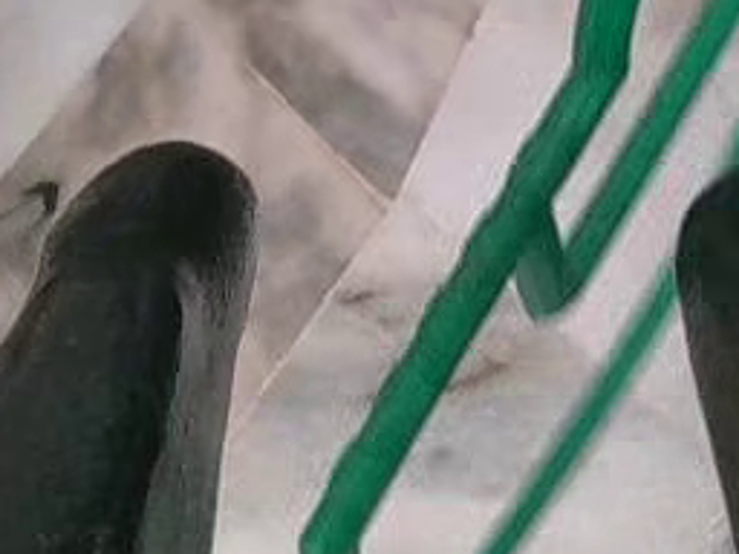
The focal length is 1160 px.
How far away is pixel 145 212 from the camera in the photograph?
86 mm

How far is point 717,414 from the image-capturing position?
0.323ft

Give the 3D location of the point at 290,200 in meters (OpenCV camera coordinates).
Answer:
(-0.064, -0.063, 0.932)

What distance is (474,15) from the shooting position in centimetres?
93.9

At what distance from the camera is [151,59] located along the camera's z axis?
99.2 centimetres

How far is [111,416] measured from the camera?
0.212ft

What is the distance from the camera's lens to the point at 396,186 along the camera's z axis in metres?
0.92

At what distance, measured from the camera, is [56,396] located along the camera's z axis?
0.07 metres

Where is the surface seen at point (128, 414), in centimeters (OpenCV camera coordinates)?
(-1.3, 0.7, 6.5)

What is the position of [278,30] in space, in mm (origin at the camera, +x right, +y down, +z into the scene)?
(-78, -210, 973)

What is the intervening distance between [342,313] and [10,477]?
0.84 m

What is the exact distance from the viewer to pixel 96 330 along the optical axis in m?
0.07

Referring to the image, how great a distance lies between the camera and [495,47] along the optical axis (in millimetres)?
927
